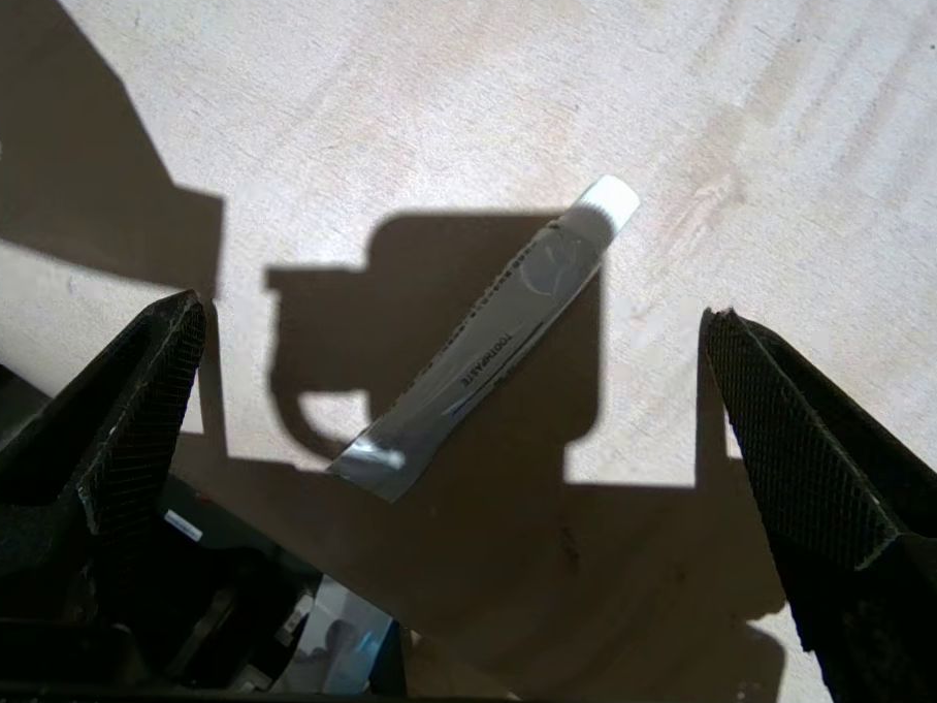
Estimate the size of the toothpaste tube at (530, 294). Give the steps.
Actual size ≈ 7.7 cm
Opposite edges: (360, 487), (627, 185)
Size in the image = √((627 − 360)² + (487 − 185)²) = 403 px
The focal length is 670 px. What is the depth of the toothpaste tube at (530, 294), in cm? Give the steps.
Depth = focal length × actual size ÷ size in the image = 670 × 7.7 ÷ 403 = 12.8 cm
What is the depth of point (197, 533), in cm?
65.3
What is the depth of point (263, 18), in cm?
12.8
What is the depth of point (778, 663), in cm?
13.2
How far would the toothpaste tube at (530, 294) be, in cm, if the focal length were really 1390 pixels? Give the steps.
Depth = focal length × actual size ÷ size in the image = 1390 × 7.7 ÷ 403 = 26.6 cm
